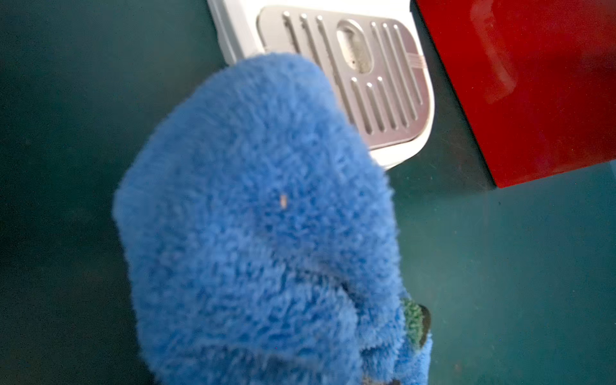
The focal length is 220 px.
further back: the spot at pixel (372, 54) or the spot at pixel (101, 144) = The spot at pixel (372, 54)
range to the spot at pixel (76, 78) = 3.1 inches
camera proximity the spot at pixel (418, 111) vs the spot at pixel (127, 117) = The spot at pixel (127, 117)
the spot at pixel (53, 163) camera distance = 2.8 inches
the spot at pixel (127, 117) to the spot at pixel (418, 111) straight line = 5.4 inches
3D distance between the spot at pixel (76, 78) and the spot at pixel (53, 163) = 1.2 inches
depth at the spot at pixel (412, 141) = 4.6 inches
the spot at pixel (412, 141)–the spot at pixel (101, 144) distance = 5.4 inches
